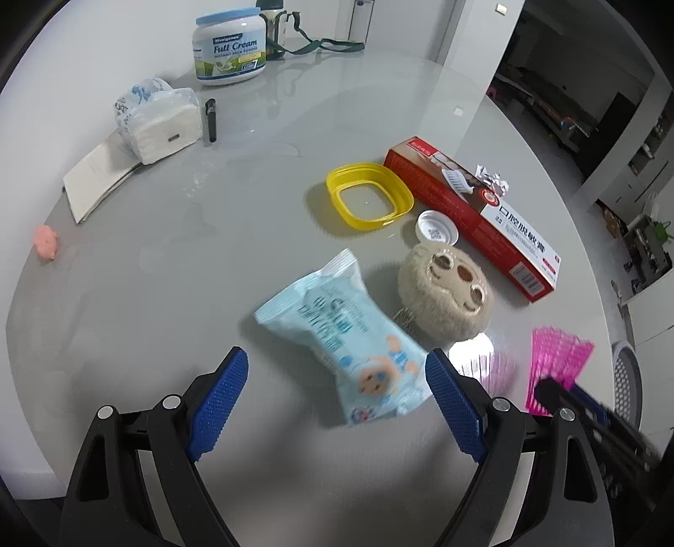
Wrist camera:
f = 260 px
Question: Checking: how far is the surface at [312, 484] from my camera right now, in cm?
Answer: ~12.7 cm

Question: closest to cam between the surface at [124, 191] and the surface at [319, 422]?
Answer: The surface at [319, 422]

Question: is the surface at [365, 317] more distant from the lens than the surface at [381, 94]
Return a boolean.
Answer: False

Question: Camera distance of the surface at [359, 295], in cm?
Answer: ~14.1 cm

